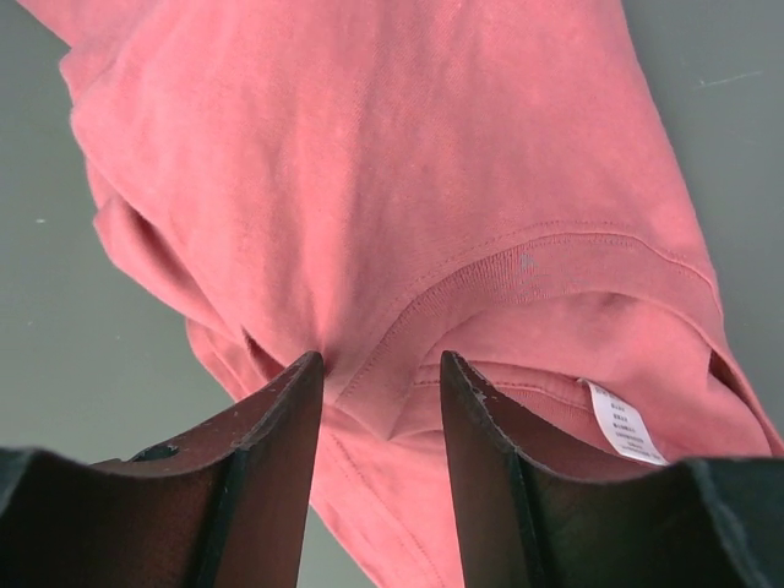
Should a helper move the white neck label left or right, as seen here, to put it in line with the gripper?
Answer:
left
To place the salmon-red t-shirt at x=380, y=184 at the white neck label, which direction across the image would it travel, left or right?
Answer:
right
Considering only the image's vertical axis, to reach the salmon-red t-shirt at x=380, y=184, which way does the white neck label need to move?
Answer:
up
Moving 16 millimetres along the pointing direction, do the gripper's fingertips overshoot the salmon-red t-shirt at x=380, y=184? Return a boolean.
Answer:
false
